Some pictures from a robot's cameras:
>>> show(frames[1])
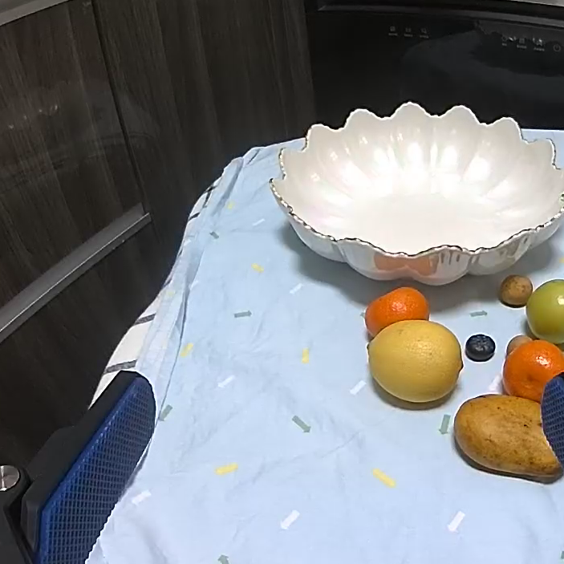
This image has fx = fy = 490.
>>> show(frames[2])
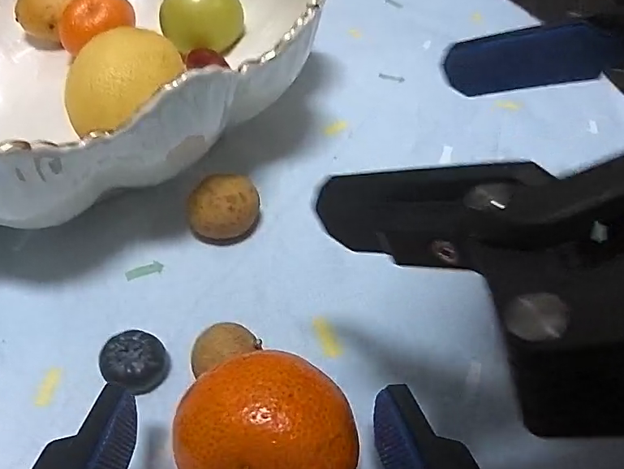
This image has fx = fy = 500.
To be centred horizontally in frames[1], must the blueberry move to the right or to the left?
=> left
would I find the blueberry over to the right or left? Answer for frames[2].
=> left
